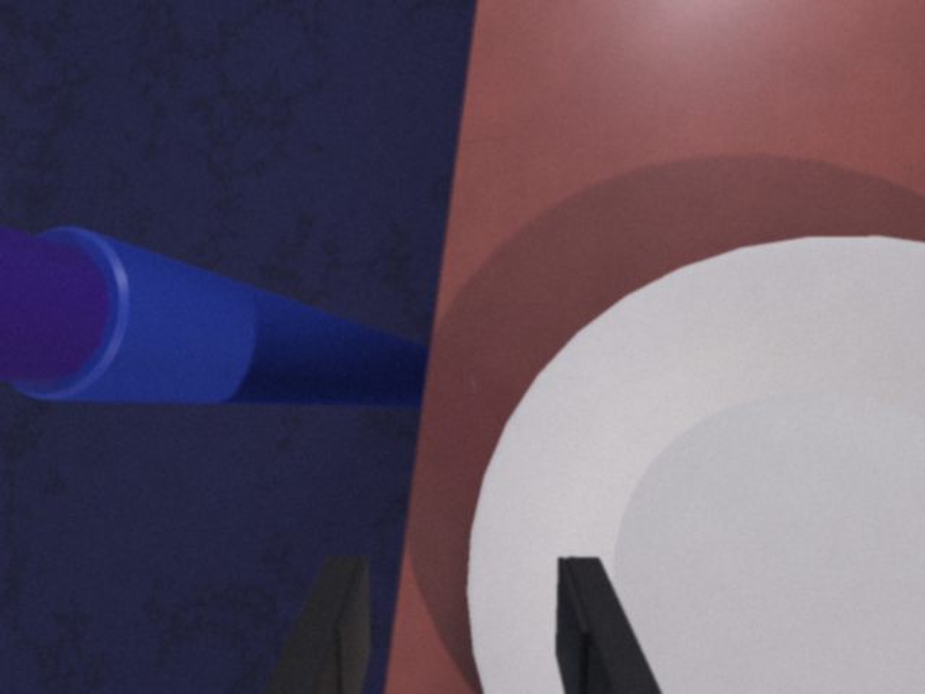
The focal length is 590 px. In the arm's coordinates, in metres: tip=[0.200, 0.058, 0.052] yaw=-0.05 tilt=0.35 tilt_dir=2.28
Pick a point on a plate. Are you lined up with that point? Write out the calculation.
Plate: pixel (726, 479)
Where the gripper would land: (528, 519)
Offset right in the image ≈ 0.075 m
Offset up in the image ≈ 0.017 m
Image right, in the arm's axes = (cos(yaw), sin(yaw)) = (cos(-0.05), sin(-0.05)) = (0.999, -0.050)
Image up, in the arm's axes = (-sin(yaw), cos(yaw)) = (0.050, 0.999)
Move = offset right * image right + offset up * image up = 0.075 * (0.999, -0.050) + 0.017 * (0.050, 0.999) = (0.076, 0.013) m
New position = tip + move = (0.200, 0.058) + (0.076, 0.013) = (0.276, 0.071) m
Length of the move = sqrt(0.076^2 + 0.013^2) = 0.077 m
Lined up (within 0.02 m)? 0.077 >= 0.02, so no
